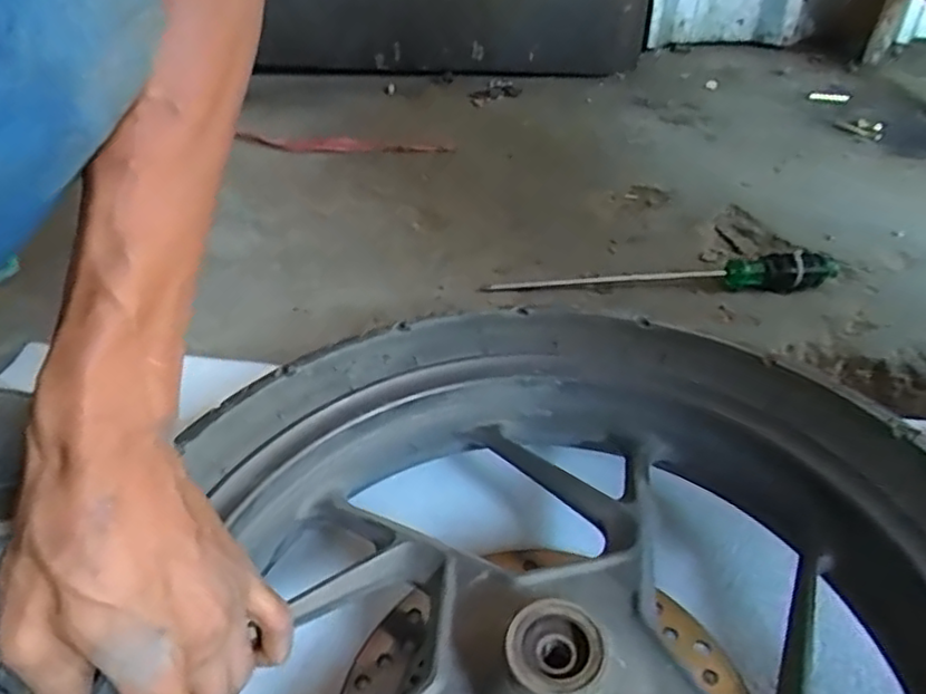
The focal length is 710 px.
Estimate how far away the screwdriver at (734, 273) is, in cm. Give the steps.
Edge pixels: (483, 291), (821, 254)
Real span across the view ≈ 33.0 cm
Span in pixels = √((821 - 483)² + (291 - 254)²) = 340 px
Distance from the camera = focal length · real span / span in pixels = 710 · 33.0 / 340 = 68.9 cm
